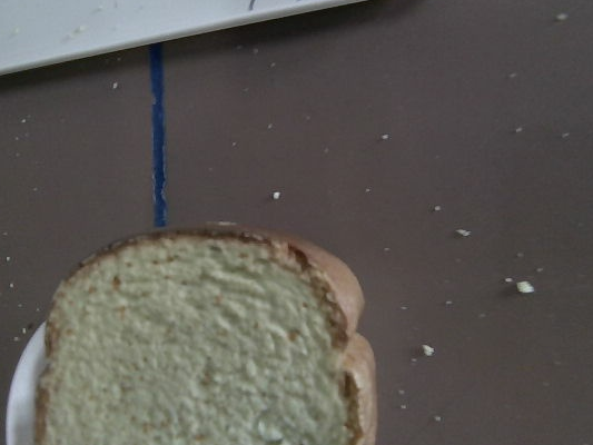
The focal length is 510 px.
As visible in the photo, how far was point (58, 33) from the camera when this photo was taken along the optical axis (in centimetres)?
33.6

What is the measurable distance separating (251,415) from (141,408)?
33 mm

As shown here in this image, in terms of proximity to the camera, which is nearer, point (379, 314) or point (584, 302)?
point (584, 302)

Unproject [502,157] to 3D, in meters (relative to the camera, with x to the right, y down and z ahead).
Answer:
(0.101, -0.032, 0.254)

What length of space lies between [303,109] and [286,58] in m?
0.031

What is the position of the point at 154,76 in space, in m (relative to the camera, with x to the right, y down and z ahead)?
(-0.088, -0.090, 0.316)

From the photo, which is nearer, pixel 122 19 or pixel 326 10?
pixel 326 10

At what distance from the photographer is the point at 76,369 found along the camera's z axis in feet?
0.493

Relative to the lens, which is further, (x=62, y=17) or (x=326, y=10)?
(x=62, y=17)

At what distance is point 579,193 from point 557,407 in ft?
0.337

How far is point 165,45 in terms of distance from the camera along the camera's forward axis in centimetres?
31.3

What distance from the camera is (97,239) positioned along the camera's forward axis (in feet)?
1.084

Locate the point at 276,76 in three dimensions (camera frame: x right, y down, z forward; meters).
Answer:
(-0.011, -0.083, 0.291)

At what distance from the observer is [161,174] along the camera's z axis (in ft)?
1.034

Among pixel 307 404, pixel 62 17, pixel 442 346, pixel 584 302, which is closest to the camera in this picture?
pixel 307 404

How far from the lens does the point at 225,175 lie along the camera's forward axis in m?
0.302

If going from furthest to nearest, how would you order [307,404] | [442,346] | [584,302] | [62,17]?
[62,17] > [442,346] > [584,302] > [307,404]

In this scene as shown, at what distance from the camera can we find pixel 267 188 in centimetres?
29.3

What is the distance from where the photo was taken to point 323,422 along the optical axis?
13.3 cm

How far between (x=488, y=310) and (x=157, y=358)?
0.176 m

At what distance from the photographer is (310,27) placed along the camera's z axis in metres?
0.284

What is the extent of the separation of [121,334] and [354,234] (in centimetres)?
15.7

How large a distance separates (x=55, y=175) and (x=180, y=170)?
0.096 meters
